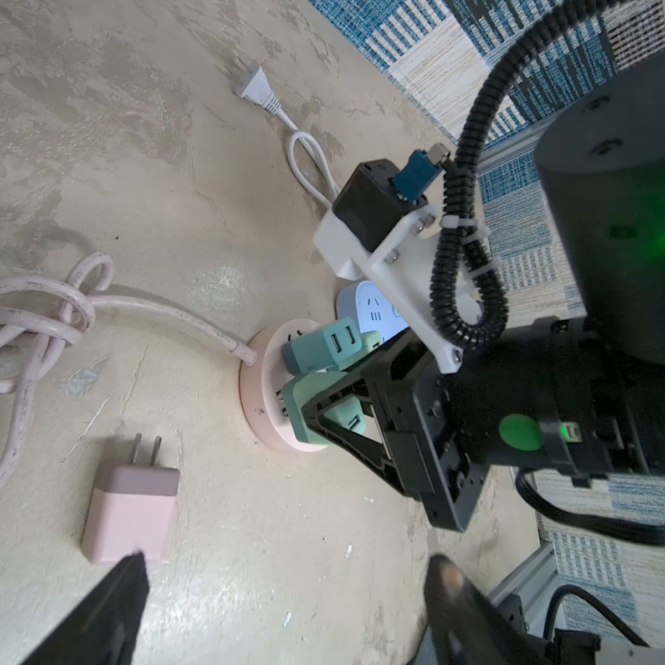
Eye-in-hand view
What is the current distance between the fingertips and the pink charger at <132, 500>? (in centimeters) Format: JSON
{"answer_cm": 14.1}
